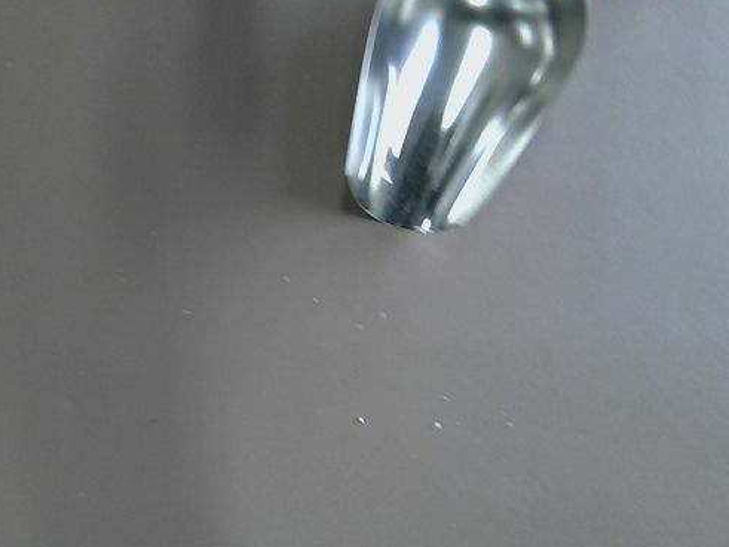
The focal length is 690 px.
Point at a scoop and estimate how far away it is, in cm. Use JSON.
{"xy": [477, 27], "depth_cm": 32.6}
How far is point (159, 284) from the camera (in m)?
0.35
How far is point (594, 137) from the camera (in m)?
0.36
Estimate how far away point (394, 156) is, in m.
0.34
